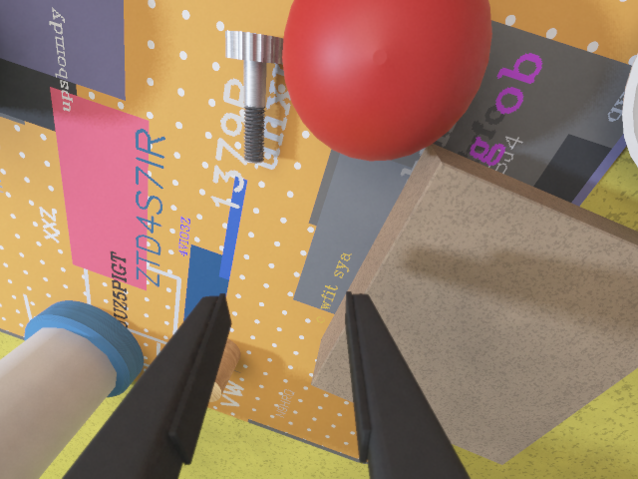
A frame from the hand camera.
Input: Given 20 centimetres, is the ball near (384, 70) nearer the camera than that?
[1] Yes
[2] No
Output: [1] Yes
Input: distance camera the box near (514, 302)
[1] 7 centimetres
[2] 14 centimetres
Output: [2] 14 centimetres
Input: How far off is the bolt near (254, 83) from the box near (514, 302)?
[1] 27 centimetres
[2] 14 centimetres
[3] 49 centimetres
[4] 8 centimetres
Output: [2] 14 centimetres
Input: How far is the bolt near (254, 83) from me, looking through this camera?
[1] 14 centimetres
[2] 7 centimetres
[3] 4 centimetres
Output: [1] 14 centimetres
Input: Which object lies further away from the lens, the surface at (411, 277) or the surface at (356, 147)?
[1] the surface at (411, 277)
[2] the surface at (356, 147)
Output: [1] the surface at (411, 277)
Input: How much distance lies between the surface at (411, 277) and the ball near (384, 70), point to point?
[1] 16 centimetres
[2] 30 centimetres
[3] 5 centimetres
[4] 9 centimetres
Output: [4] 9 centimetres
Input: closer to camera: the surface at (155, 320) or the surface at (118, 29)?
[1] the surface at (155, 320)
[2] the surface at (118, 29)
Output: [2] the surface at (118, 29)
